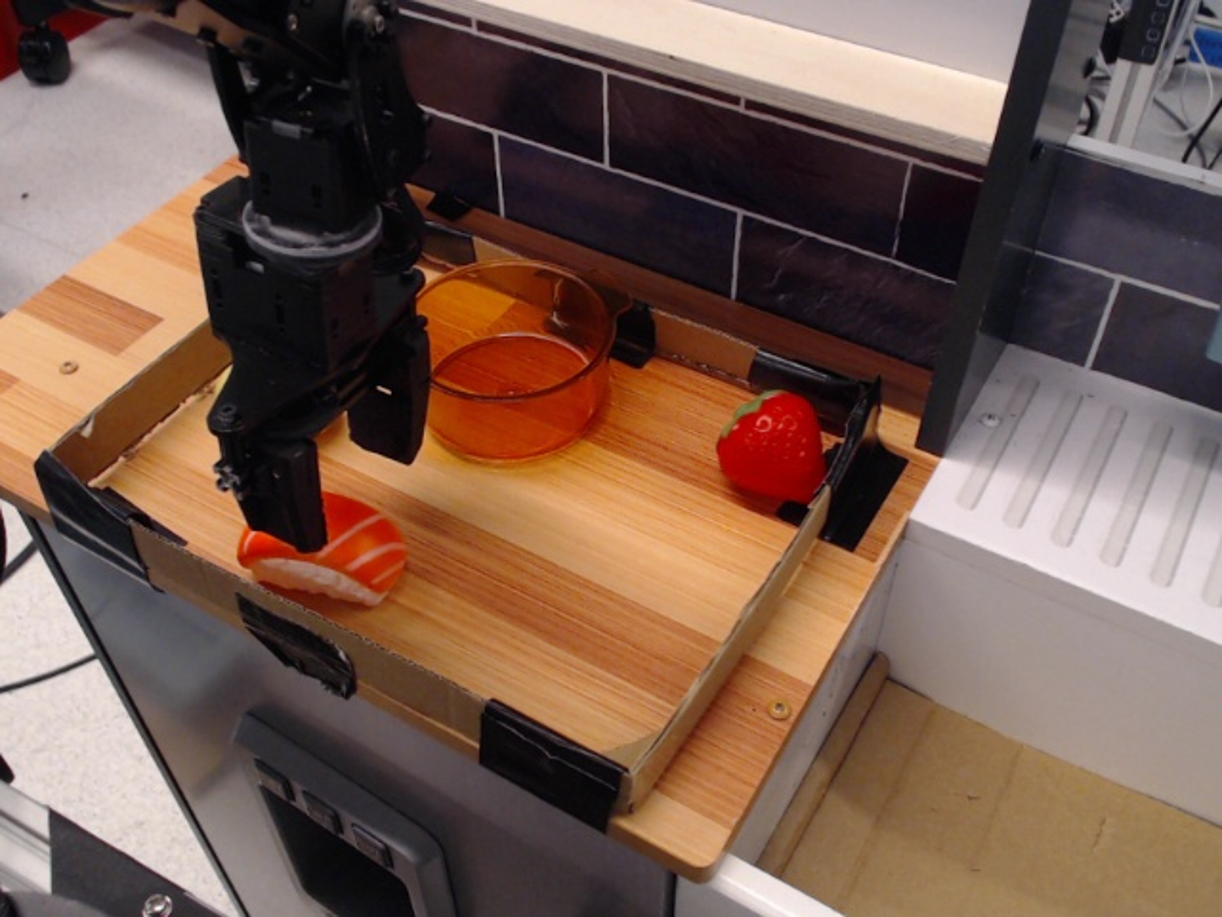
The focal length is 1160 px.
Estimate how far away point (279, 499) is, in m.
0.365
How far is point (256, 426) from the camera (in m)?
0.356
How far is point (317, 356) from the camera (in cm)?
35.8
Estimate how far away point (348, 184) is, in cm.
33.0
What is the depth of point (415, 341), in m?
0.404
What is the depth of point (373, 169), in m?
0.324
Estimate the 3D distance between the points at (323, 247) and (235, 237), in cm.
3.2
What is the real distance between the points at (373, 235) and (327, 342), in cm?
3.7
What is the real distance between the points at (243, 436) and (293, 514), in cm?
3.4
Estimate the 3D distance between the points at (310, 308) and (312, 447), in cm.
4.4
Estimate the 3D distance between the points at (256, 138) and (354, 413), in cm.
13.1
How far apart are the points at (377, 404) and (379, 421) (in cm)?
0.8
